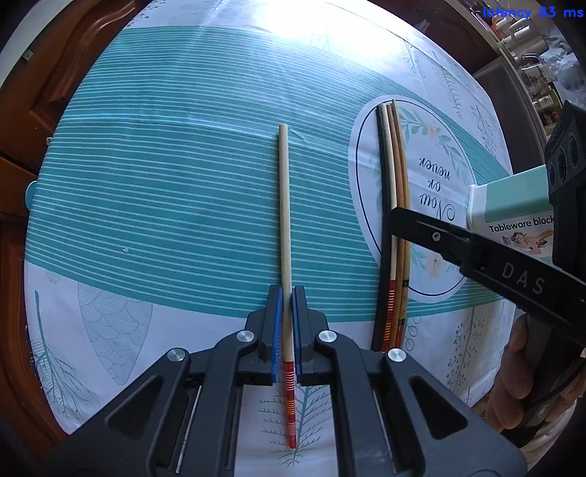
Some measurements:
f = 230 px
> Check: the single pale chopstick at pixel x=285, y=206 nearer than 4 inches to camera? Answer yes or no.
No
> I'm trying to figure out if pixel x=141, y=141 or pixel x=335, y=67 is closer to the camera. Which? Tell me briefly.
Looks like pixel x=141, y=141.
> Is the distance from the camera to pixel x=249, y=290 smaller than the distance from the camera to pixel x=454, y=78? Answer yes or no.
Yes
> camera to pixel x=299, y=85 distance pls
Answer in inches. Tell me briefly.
Roughly 5.8 inches.
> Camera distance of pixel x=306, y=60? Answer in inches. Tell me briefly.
About 6.0 inches.
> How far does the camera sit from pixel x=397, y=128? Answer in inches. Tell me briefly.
It's about 6.4 inches away.
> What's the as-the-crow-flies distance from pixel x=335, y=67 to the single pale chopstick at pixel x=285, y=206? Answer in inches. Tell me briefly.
Best guess: 5.5 inches.
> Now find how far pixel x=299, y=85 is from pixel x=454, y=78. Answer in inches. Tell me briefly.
It's about 12.6 inches.
